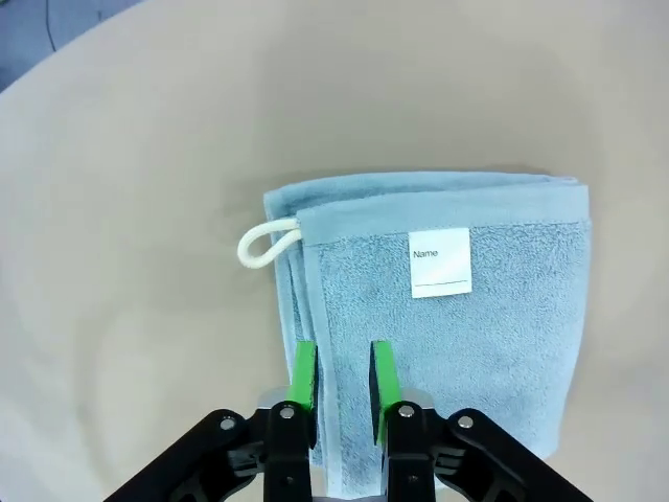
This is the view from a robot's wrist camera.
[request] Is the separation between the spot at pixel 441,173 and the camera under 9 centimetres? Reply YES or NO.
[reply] NO.
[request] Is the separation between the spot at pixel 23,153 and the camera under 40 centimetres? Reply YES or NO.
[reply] YES.
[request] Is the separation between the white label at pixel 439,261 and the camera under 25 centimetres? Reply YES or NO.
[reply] YES.
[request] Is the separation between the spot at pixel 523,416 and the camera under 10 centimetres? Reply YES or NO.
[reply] NO.
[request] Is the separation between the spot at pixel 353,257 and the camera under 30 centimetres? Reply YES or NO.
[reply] YES.
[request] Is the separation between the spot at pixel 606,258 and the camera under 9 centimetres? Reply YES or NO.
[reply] NO.
